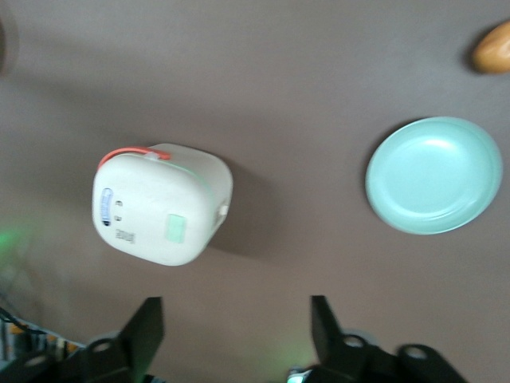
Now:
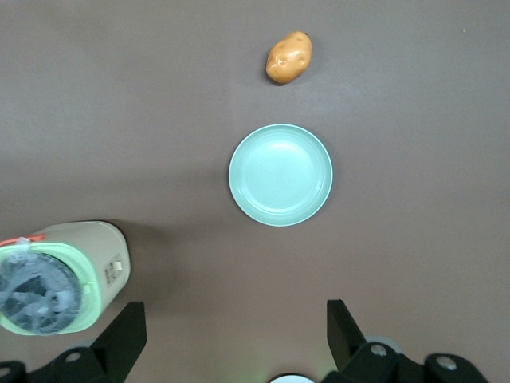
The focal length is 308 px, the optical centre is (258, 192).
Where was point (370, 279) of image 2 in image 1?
[469, 317]
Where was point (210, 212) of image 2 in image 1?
[331, 187]
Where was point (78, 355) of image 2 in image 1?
on the gripper
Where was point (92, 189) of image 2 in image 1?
[216, 119]
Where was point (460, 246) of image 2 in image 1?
out of view
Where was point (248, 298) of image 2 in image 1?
[331, 284]
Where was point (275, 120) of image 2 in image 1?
[450, 113]
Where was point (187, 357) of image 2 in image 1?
[245, 314]
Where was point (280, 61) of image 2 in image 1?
[505, 49]
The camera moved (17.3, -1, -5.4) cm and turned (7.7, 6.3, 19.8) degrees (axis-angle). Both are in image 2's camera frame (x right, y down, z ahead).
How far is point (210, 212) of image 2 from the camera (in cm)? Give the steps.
In image 1: (331, 187)
Lens distortion: small
Without the rotation = (331, 187) rotated by (-7.7, -6.3, -19.8) degrees = (298, 209)
Disparity in x = 298 - 210 = 88 px
Pixels from centre = 298 - 258 = 40 px
Depth = (focal length · move right - pixels from centre · move ahead) / disparity = (308 · 17.3 - 40 · (-5.4)) / 88 = (5328.4 - (-216)) / 88 = 5544.4 / 88 = 63.0 cm
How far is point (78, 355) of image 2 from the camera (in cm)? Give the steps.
In image 1: it moves with the camera, so can't triangulate
Estimated depth ≈ 9.5 cm
